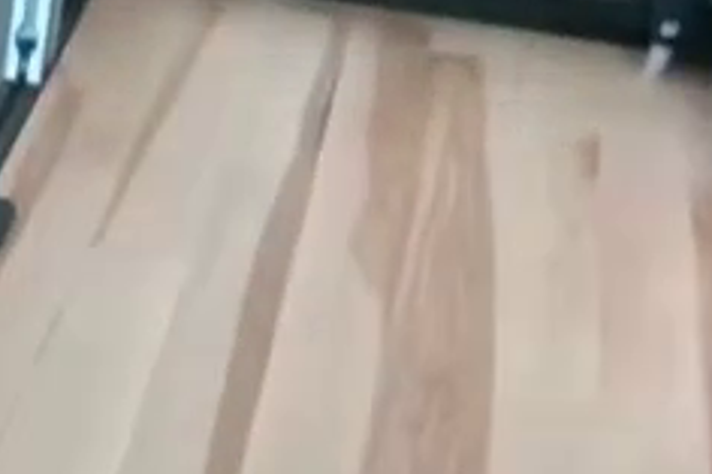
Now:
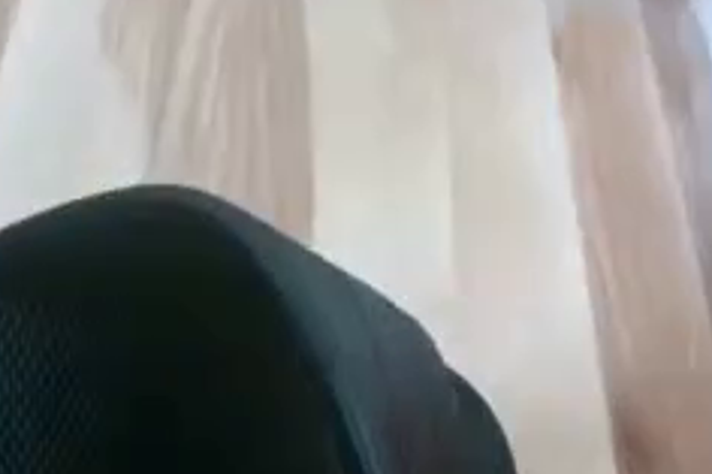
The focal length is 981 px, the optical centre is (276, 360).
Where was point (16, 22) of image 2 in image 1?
[298, 250]
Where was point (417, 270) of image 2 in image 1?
[570, 397]
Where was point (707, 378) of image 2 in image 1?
out of view
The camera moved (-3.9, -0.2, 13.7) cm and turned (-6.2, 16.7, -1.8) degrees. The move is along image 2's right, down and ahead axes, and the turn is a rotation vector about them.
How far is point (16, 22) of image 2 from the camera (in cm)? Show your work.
Match in image 1: (298, 250)
Lens distortion: small
Corrected for the turn = (298, 250) rotated by (6.2, -16.7, 1.8) degrees = (8, 130)
Disparity in y = 130 - 22 = 108 px
Pixels from centre = 130 - 360 = -230 px
Depth = (focal length * move down - pixels from centre * move ahead) / disparity = (981 * (-0.2) - (-230) * 13.7) / 108 = (-196.2 - (-3151)) / 108 = 2954.8 / 108 = 27.4 cm
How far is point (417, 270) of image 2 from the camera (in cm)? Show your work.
Match in image 1: (570, 397)
Lens distortion: small
Corrected for the turn = (570, 397) rotated by (6.2, -16.7, 1.8) degrees = (276, 295)
Disparity in x = 276 - 417 = -141 px
Pixels from centre = 276 - 276 = 0 px
Depth = (focal length * move right - pixels from centre * move ahead) / disparity = (981 * (-3.9) - 0 * 13.7) / (-141) = (-3825.9 - 0) / (-141) = -3825.9 / (-141) = 27.1 cm
